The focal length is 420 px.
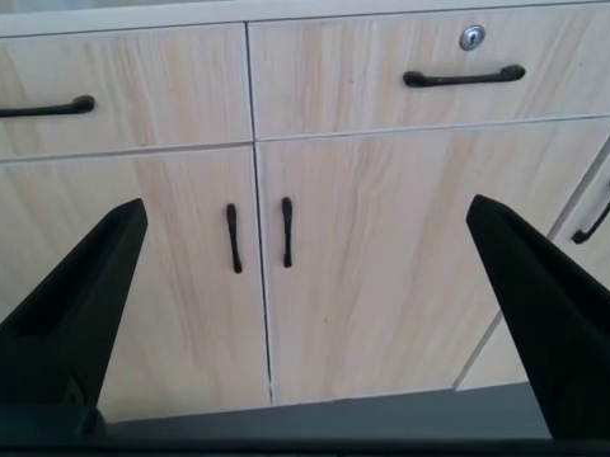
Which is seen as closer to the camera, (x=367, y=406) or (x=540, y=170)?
(x=540, y=170)

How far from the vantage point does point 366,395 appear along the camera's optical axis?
1.053 meters

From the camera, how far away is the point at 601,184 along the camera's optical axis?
0.586 meters

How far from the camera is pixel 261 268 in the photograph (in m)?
0.579

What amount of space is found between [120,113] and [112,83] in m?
0.030

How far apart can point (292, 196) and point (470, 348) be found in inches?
27.26

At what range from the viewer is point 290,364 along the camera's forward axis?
863mm

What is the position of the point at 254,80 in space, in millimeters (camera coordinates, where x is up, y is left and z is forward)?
(131, 45, 364)

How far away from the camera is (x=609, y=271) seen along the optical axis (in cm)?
78.8

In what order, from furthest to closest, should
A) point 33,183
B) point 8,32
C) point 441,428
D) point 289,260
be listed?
1. point 441,428
2. point 289,260
3. point 33,183
4. point 8,32

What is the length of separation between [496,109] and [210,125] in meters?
0.297

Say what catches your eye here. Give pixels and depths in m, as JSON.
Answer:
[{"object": "cabinet doors", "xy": [256, 265], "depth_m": 0.575}]

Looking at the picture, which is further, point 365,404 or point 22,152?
point 365,404

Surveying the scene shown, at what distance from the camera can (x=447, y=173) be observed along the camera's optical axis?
50.7cm

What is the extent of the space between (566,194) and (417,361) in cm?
51.5

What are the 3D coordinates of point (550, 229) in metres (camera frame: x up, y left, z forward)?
(-0.001, -0.369, 0.644)

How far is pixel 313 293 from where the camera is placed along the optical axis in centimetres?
65.8

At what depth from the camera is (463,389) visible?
1.064 metres
